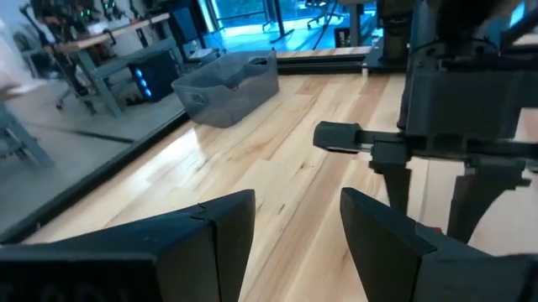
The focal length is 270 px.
Q: I want to know the distance between the gripper fingertips and the grey bin at <221, 92>. In inches, please.
A: 16
